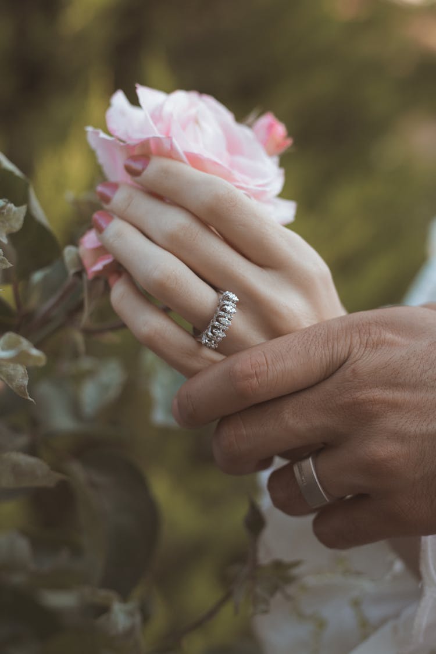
Q: Find the distance between the spot at [133, 306] and the pink rose at [193, 142]. Use centimetres.
A: Around 6.5 cm
Q: Let me know the depth of the pink rose at [193, 142]. Use centimetres.
A: Around 37.2 cm
Q: Guess how far the spot at [133, 306] is from the lens. Use centimetres.
A: Around 36.9 cm
Q: From the spot at [134, 479], how far is the spot at [231, 453]? Use centimetres.
A: Around 9.4 cm
Q: what is distance of the spot at [134, 479] to the camera
Use centimetres.
A: Around 46.1 cm
Q: Give me the depth of the spot at [175, 323]. Use centimetres.
A: Around 36.9 cm
Q: camera to the spot at [231, 453] distance pls
Use centimetres.
A: Around 38.1 cm
